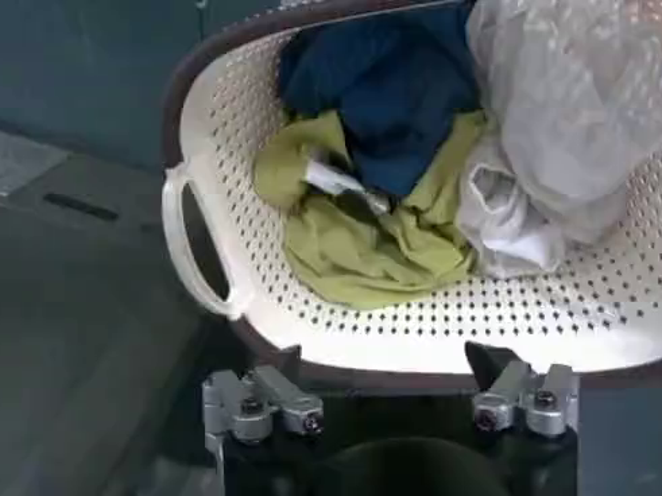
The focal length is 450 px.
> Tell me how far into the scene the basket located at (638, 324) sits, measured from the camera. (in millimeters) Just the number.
357
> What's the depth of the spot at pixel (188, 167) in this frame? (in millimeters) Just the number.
292
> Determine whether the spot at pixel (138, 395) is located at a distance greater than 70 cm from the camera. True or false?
False
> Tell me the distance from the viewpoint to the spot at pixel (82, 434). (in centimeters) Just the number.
34.2
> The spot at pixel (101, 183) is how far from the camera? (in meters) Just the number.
0.497
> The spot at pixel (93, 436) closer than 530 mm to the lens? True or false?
True
